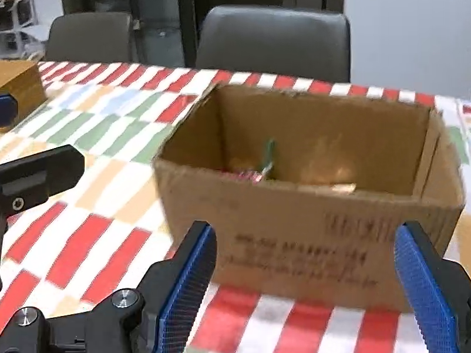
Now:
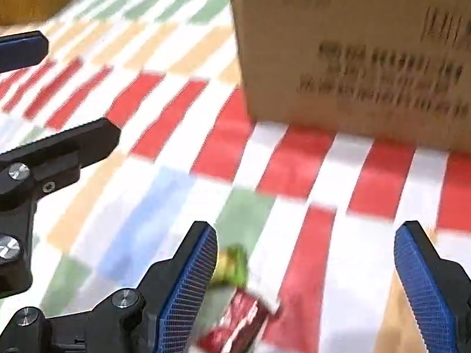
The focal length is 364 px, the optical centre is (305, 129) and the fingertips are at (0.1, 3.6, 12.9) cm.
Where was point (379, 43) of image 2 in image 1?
[287, 237]
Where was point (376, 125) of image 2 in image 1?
[295, 290]
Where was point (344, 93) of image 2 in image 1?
[263, 268]
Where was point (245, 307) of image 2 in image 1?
out of view
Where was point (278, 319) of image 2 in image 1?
out of view
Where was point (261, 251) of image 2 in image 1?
out of view
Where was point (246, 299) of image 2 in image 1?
out of view
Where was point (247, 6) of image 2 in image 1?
[170, 198]
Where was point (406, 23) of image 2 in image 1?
[309, 224]
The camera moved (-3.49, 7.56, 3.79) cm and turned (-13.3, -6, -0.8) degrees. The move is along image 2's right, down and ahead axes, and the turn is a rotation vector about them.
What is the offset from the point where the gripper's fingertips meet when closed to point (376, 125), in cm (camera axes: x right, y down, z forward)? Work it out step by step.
Same point in image 1: (295, 290)
Lens distortion: too large to triangulate
Depth ≈ 29.4 cm
Right of the camera = (x - centre x) * depth / focal length = (376 - 305) * 29.4 / 364 = 5.7 cm
Down from the camera = (y - centre y) * depth / focal length = (125 - 129) * 29.4 / 364 = -0.3 cm
Offset = (right, down, depth) - fingertips = (5.7, -0.3, 29.4) - (0.1, 3.6, 12.9) = (5.6, -3.9, 16.5) cm
Is that point where the fingertips would close? no
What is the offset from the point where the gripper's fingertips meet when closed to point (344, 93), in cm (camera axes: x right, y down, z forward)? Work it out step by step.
Same point in image 1: (263, 268)
Lens distortion: too large to triangulate
Depth ≈ 27.7 cm
Right of the camera = (x - centre x) * depth / focal length = (344 - 305) * 27.7 / 364 = 3.0 cm
Down from the camera = (y - centre y) * depth / focal length = (93 - 129) * 27.7 / 364 = -2.7 cm
Offset = (right, down, depth) - fingertips = (3.0, -2.7, 27.7) - (0.1, 3.6, 12.9) = (2.9, -6.3, 14.8) cm
Is that point where the fingertips would close? no
